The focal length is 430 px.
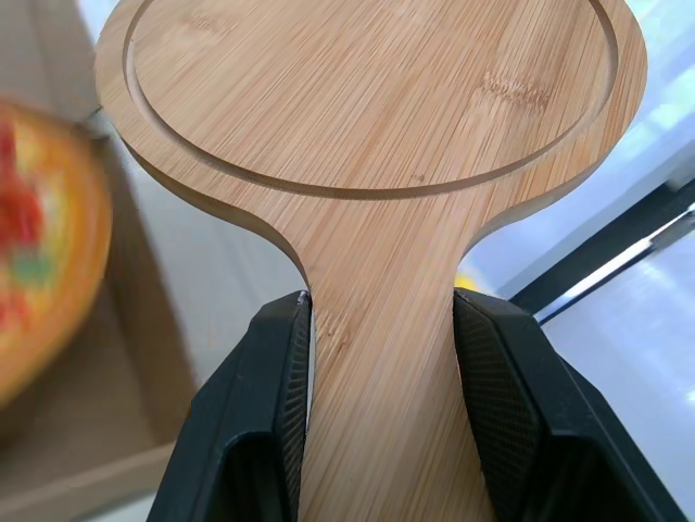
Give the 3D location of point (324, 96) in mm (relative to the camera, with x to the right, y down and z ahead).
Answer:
(-7, -53, 134)

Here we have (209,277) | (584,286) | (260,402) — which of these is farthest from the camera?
(584,286)

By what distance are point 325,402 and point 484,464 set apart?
32 millimetres

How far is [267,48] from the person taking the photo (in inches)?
5.77

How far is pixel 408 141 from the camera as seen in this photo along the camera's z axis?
123mm

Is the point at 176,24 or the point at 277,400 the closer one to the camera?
the point at 277,400

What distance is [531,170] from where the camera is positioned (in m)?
0.118

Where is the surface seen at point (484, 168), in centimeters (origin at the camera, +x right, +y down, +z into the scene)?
(3.8, -2.7, 11.7)

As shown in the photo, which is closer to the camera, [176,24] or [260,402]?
[260,402]

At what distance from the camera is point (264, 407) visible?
61mm

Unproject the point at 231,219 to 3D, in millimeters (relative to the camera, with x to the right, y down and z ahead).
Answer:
(-32, -13, 119)

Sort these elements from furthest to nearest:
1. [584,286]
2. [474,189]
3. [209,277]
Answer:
[584,286] > [209,277] > [474,189]

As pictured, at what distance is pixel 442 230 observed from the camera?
107mm

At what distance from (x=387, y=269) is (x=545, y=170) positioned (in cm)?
5.6

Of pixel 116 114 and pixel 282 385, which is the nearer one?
pixel 282 385

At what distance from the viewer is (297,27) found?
15.4 centimetres

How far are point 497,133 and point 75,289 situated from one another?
0.572 ft

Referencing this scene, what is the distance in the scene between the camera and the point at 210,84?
0.447 feet

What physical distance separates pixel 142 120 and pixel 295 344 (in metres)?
0.096

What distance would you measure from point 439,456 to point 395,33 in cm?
13.9

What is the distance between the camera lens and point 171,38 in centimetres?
14.8

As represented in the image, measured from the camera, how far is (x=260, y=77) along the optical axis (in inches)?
5.44

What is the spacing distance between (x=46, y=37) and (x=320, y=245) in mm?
336
